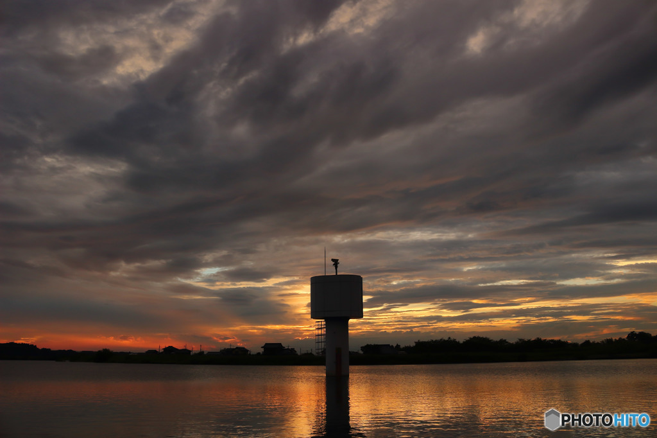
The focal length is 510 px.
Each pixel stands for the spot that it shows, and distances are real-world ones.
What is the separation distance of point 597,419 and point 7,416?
3486 cm

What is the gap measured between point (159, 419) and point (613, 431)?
24.0 metres

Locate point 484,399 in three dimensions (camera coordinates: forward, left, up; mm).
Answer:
(40375, -12253, -14224)

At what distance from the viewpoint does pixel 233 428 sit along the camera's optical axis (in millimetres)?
25906

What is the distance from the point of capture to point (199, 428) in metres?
25.7

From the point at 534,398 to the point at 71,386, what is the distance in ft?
175

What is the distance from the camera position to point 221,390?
5391 cm

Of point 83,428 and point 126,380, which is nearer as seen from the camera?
point 83,428

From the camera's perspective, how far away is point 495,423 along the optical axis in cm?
2709

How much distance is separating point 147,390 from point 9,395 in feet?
43.5

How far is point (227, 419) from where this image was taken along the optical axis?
2961 cm

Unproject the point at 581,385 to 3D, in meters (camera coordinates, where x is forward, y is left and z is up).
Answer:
(54.00, -26.66, -17.47)

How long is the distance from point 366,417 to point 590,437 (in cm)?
1173

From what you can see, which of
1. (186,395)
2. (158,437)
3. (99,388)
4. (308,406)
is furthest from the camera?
(99,388)

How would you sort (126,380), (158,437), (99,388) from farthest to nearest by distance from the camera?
(126,380), (99,388), (158,437)

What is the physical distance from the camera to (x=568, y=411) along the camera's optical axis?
31781 millimetres

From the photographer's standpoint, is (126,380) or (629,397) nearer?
(629,397)

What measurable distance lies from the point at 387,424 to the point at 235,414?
403 inches

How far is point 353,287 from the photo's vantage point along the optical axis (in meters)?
61.2

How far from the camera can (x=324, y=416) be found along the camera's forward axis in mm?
30062

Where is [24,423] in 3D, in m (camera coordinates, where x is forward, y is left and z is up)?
(28.36, 16.80, -11.30)

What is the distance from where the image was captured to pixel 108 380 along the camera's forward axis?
78.4m

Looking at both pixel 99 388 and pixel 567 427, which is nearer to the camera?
pixel 567 427
